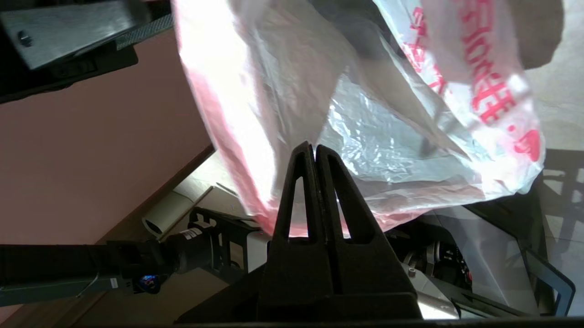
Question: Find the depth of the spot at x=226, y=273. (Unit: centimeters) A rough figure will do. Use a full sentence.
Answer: The spot at x=226, y=273 has a depth from the camera of 66 cm.

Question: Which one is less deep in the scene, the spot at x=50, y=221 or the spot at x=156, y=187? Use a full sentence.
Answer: Comparing the spot at x=50, y=221 and the spot at x=156, y=187, the smaller distance from the camera belongs to the spot at x=50, y=221.

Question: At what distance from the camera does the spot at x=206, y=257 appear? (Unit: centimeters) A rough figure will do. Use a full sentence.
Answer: From the viewpoint of this photo, the spot at x=206, y=257 is 64 cm away.

